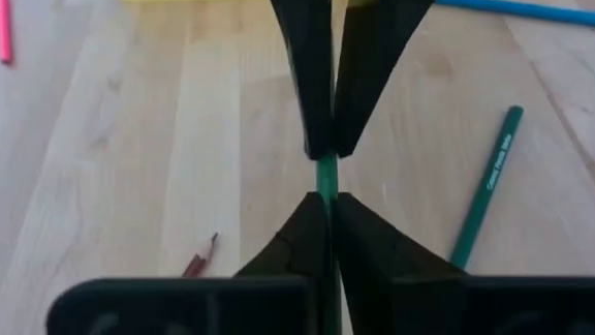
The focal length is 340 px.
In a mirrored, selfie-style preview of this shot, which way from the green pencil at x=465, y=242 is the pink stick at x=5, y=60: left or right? right
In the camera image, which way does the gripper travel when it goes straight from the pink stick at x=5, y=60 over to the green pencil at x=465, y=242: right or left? right
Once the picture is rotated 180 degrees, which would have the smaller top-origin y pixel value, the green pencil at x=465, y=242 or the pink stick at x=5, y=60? the green pencil
